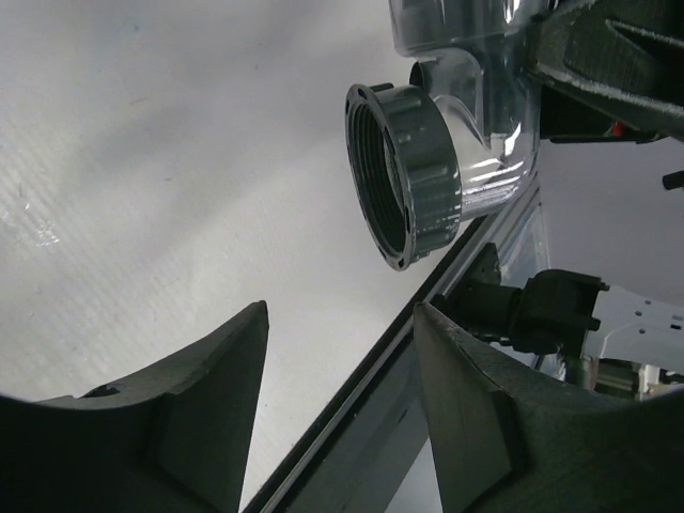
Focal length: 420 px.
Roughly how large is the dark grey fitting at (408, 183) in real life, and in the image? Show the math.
Real size ~ 6.2 cm
Edges: (384, 85), (427, 255)
Size in pixels = sqrt((427 - 384)**2 + (255 - 85)**2) = 175 px
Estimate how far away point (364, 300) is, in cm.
38.7
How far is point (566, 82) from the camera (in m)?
0.130
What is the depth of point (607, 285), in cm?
43.0
